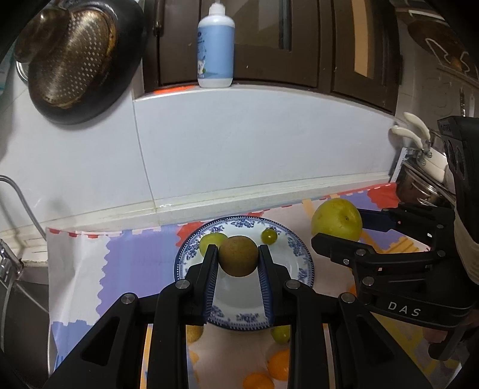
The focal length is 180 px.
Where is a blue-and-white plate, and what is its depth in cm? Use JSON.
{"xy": [238, 308], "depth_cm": 22.0}
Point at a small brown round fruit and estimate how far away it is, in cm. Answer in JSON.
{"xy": [238, 251], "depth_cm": 10.8}
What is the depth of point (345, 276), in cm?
25.6
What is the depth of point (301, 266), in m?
0.269
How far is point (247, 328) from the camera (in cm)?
19.1
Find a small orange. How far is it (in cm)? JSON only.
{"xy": [280, 358], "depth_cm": 14.2}
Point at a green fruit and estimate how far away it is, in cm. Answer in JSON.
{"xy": [215, 238], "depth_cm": 26.9}
